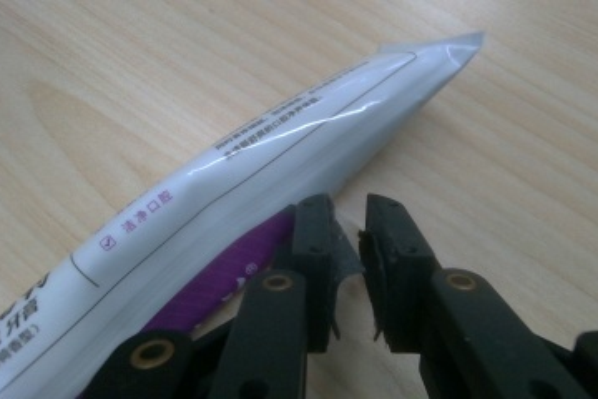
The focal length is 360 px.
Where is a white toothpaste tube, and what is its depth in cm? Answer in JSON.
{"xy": [170, 251], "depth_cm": 8.0}
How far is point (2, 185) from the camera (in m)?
0.119
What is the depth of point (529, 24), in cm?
15.9
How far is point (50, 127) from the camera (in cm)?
12.7
